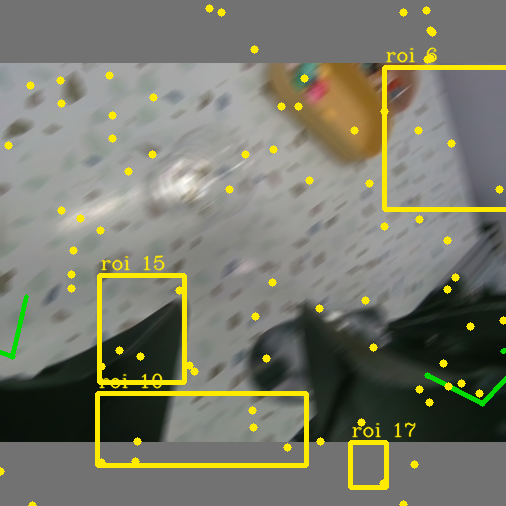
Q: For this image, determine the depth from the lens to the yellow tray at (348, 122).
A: It's about 44.7 cm away.
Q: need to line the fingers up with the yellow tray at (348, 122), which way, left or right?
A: From what I can see, right.
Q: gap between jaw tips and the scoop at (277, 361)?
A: It's 4.0 cm.
